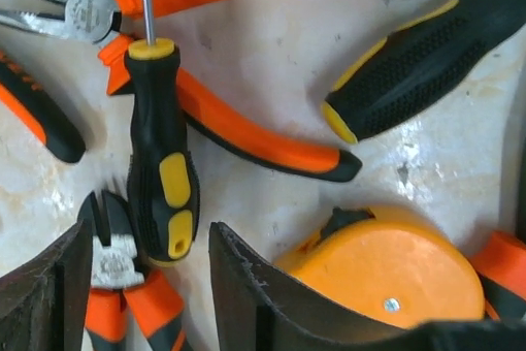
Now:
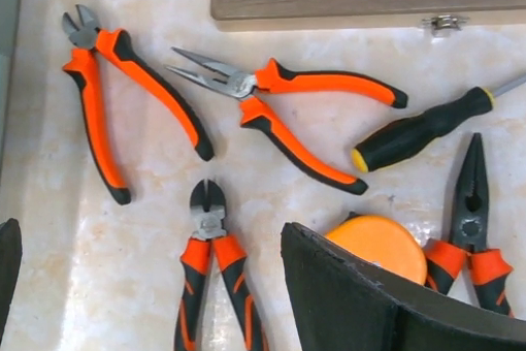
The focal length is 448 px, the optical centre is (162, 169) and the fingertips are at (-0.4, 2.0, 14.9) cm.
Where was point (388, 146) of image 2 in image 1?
[395, 95]
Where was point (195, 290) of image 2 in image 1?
out of view
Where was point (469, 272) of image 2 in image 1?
out of view
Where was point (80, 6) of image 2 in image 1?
out of view
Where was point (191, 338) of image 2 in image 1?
out of view
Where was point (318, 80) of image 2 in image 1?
out of view
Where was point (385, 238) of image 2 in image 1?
[401, 259]
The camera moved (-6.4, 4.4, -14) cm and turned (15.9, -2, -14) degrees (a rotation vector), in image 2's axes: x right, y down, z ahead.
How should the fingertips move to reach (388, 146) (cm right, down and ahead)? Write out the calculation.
Same point in image 1: (395, 95)
Lens distortion: small
Without the rotation = (395, 95) rotated by (-15.9, 2, 14) degrees = (414, 281)
Shift in y = 281 - 146 = 135 px
Pixels from centre = 281 - 169 = 112 px
Depth = (focal length * move down - pixels from centre * move ahead) / shift = (448 * 4.4 - 112 * (-14)) / 135 = (1971.2 - (-1568)) / 135 = 3539.2 / 135 = 26.2 cm
Right of the camera ≈ 13.4 cm
Down from the camera ≈ -1.3 cm
Offset = (right, down, depth) - fingertips = (13.4, -1.3, 26.2) - (-0.4, 2.0, 14.9) = (13.8, -3.3, 11.3) cm
Is that point where the fingertips would close? no
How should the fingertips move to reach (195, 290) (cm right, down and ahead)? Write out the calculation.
Same point in image 1: out of view, so can't triangulate
Depth ≈ 30.2 cm
Right of the camera = (x - centre x) * depth / focal length = (195 - 162) * 30.2 / 448 = 2.2 cm
Down from the camera = (y - centre y) * depth / focal length = (290 - 169) * 30.2 / 448 = 8.2 cm
Offset = (right, down, depth) - fingertips = (2.2, 8.2, 30.2) - (-0.4, 2.0, 14.9) = (2.6, 6.2, 15.3) cm
Is that point where the fingertips would close? no
